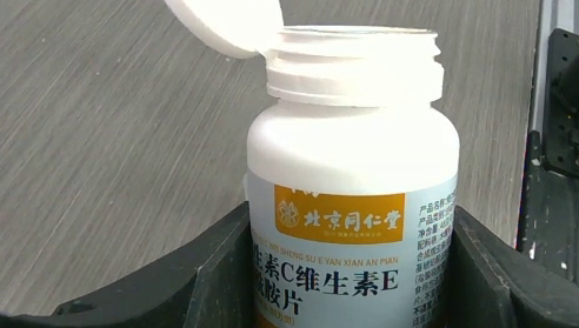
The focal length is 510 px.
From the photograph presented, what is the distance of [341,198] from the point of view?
0.328 feet

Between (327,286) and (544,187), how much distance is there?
0.403 meters

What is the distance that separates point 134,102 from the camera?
43.8 cm

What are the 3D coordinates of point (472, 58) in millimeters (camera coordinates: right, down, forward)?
(195, -113, 518)

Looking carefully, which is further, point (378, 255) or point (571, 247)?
point (571, 247)

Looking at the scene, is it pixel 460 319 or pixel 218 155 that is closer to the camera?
pixel 460 319

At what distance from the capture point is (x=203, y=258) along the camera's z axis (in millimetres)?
104

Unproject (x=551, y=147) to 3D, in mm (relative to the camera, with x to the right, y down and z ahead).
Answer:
(249, -15, 455)

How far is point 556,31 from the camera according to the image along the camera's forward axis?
0.541m

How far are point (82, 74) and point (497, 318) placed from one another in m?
0.430

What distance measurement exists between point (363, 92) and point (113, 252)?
0.314 meters

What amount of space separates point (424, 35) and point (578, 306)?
59 mm

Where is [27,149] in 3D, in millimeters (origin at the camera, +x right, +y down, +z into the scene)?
(-192, -11, 405)

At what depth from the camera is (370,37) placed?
98 millimetres

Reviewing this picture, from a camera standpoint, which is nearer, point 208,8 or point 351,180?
point 351,180

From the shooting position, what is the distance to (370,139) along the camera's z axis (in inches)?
3.89

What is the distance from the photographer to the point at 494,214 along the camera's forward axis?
0.421 metres

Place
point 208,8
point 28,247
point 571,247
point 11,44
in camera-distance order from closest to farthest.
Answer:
point 208,8 < point 28,247 < point 571,247 < point 11,44

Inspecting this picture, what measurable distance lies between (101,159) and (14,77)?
4.19 inches

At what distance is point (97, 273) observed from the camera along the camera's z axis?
363 millimetres

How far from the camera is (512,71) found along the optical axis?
51.6cm

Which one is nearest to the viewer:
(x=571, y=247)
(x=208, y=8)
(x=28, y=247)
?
(x=208, y=8)
